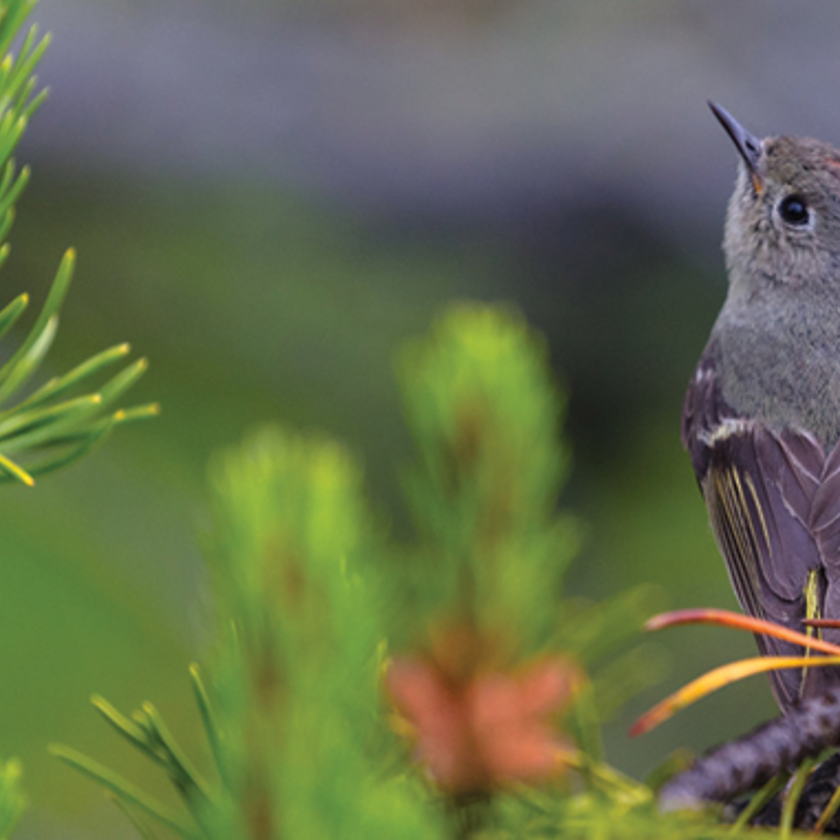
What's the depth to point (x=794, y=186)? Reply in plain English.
Relative to the camera, point (x=794, y=186) sits at a depth of 25.0 cm.

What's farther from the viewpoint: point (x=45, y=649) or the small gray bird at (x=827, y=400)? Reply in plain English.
Depth comparison of point (x=45, y=649) and the small gray bird at (x=827, y=400): the farther is point (x=45, y=649).

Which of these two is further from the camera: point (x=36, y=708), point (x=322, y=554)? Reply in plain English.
Measured from the camera, the farther of point (x=36, y=708) and point (x=322, y=554) is point (x=36, y=708).

